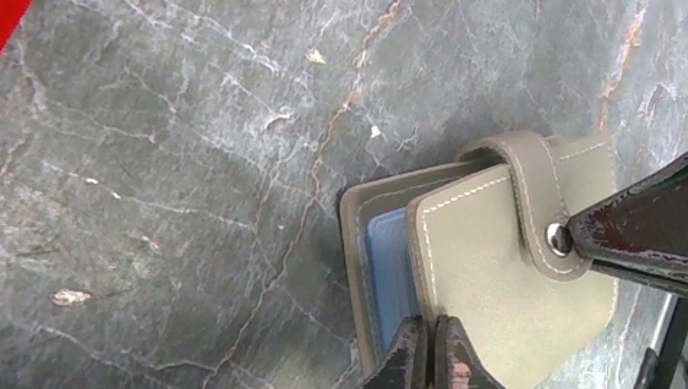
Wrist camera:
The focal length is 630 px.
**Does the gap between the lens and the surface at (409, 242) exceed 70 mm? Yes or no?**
yes

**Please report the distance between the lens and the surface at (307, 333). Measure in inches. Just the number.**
5.8

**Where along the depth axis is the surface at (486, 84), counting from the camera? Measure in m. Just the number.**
0.191

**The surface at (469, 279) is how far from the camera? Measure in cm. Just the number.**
14.7

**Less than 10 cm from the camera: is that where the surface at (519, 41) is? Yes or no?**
no

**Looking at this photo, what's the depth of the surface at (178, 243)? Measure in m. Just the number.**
0.127

